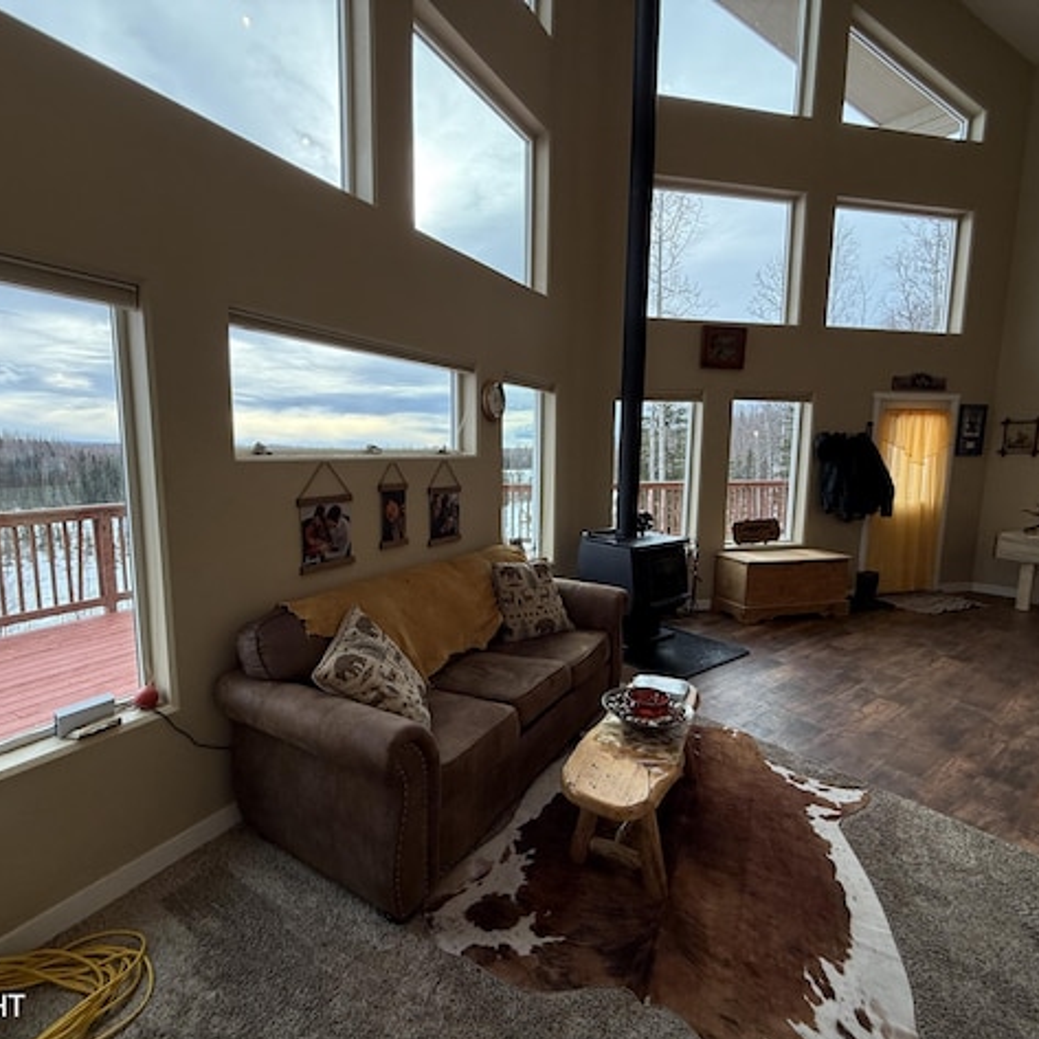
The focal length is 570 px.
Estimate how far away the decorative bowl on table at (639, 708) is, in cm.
211.7
